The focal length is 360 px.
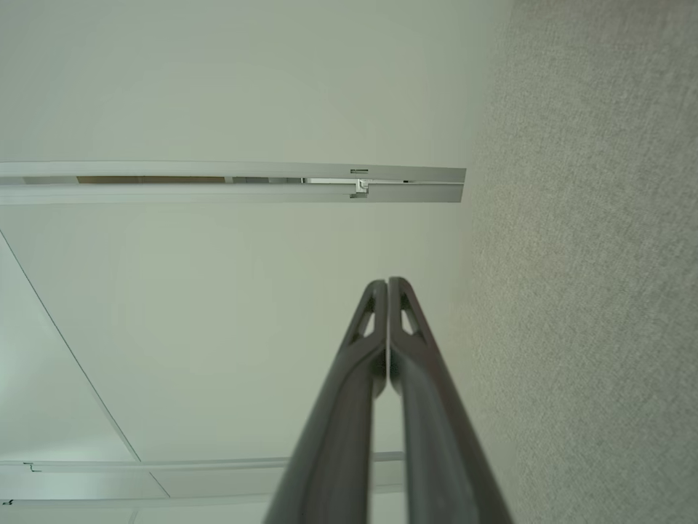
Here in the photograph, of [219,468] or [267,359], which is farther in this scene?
[219,468]

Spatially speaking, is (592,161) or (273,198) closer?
(592,161)

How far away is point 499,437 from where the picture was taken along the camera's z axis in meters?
0.290

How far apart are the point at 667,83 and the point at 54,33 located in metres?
0.828

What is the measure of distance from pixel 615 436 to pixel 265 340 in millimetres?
865

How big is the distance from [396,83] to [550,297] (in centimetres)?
54.1

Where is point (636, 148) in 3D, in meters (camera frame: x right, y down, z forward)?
(0.133, -0.053, 0.154)

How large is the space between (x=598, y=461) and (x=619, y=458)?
1.7cm

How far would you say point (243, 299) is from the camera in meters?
0.880

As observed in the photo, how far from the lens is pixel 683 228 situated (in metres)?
0.131

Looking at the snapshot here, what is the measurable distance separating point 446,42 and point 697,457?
2.162ft

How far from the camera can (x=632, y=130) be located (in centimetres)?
15.6

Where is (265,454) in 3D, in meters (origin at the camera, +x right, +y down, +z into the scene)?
(-0.276, 0.642, 1.215)

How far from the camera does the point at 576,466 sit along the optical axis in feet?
0.638

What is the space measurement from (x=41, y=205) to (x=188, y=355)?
18.34 inches

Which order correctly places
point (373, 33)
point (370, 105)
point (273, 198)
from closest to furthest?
point (373, 33) < point (370, 105) < point (273, 198)

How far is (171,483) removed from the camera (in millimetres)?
1284

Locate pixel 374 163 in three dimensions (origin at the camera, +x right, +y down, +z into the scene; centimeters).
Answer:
(5.0, -19.6, 71.3)

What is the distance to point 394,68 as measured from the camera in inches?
24.59

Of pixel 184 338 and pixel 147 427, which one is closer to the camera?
pixel 184 338

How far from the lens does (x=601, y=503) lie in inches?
6.89

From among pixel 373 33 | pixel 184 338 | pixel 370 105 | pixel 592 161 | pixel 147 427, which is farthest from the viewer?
pixel 147 427

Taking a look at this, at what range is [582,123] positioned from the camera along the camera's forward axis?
19.1 centimetres
